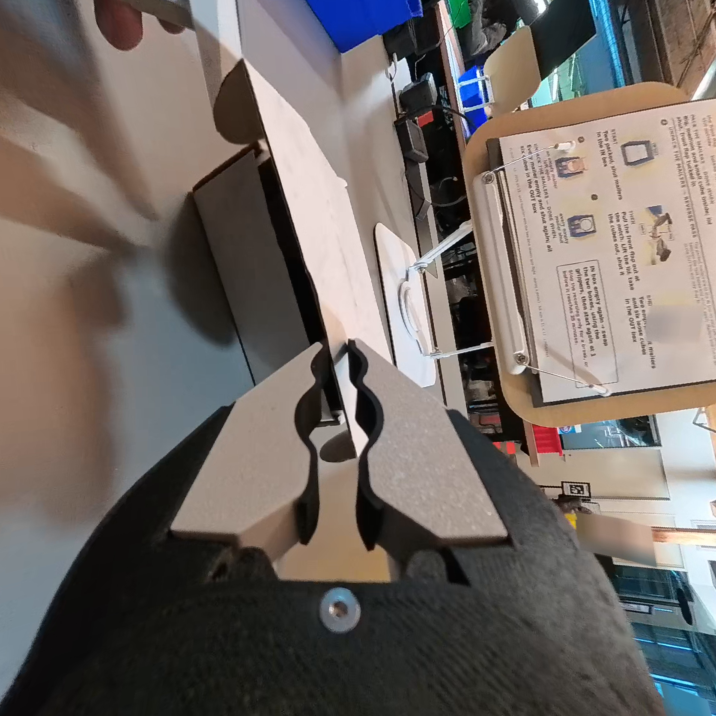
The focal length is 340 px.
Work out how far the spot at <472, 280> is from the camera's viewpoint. 4442 mm
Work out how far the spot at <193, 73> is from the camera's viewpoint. 222 mm
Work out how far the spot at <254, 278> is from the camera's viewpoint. 193 mm
